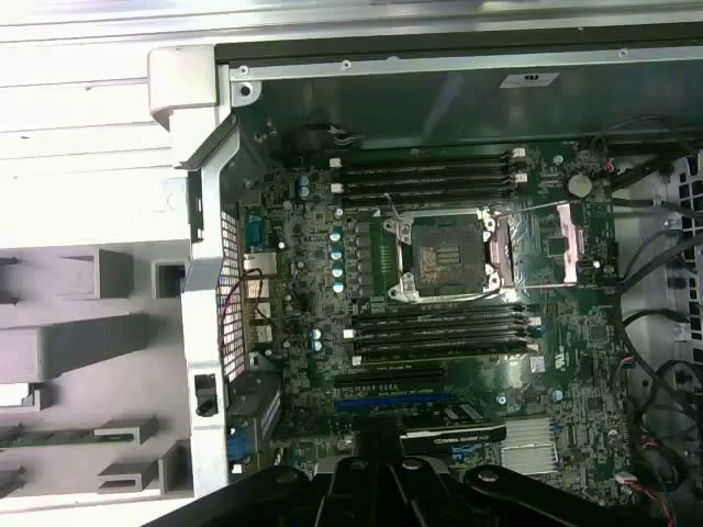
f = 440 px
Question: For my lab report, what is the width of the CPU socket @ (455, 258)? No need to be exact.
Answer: 9 centimeters

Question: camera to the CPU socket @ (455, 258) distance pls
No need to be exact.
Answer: 36 centimeters

